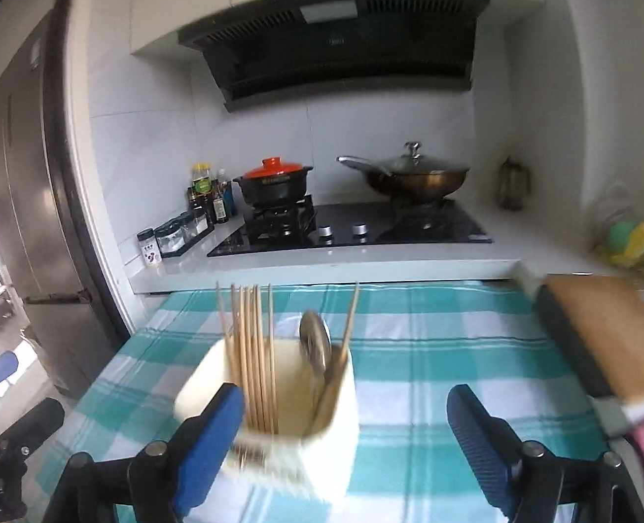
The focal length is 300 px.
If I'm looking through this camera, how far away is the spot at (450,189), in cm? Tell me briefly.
From the viewpoint of this photo, the spot at (450,189) is 77.1 cm away.
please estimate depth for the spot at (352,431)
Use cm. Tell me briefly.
The z-distance from the camera to the spot at (352,431) is 29.0 cm.
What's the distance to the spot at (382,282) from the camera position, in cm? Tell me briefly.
The z-distance from the camera to the spot at (382,282) is 65.5 cm.
